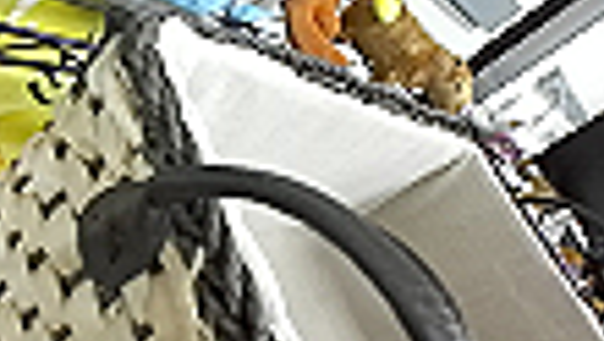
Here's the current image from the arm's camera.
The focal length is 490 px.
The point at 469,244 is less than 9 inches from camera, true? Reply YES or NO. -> NO.
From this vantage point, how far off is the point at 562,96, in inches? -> 96.8
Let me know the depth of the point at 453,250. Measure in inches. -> 17.1
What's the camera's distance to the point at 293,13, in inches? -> 19.2
